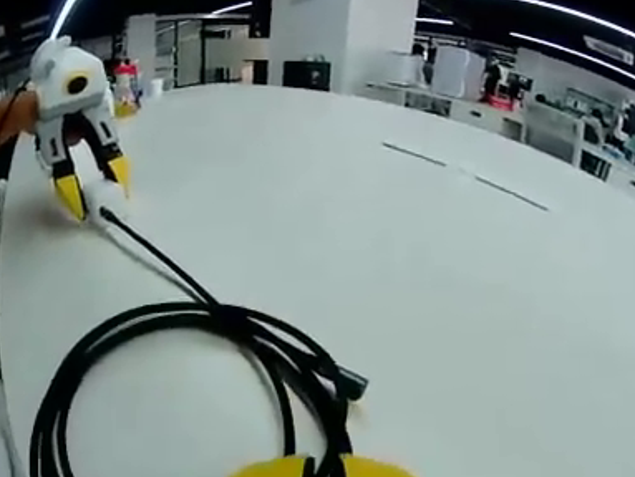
When you look at this photo, can you tell me which of the two, point (324, 187) or point (372, 35), is positioned farther away from the camera that took it?
Point (372, 35) sits farther back.

When you look at this photo, can you tell me which of the two, point (259, 171) or point (373, 131), is positioned farther away from the camera that took it?
Point (373, 131) sits farther back.

When you look at this photo, can you tell me which of the two, point (297, 60) or point (43, 202), is positioned farther away from the camera that took it?
Point (297, 60) sits farther back.

Is distance camera to point (491, 217) smaller than 30 inches?
Yes.

distance point (324, 187) and point (373, 131)
Give it in inches.
Around 14.5 inches, point to point.

distance from point (297, 60) to point (259, 171) (inches)?
Roughly 128.4 inches.

